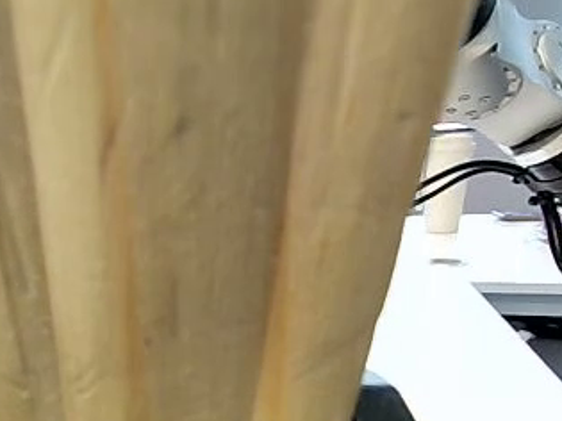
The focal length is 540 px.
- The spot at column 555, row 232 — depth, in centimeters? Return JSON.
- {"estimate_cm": 40.2}
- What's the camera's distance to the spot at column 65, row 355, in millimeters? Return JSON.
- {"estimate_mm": 52}
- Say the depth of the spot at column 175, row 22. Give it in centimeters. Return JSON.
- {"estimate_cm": 4.6}
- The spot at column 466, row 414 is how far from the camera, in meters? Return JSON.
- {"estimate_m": 0.432}
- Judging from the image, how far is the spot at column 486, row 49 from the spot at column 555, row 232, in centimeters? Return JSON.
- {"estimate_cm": 14.5}
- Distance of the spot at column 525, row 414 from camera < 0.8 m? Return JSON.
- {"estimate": true}
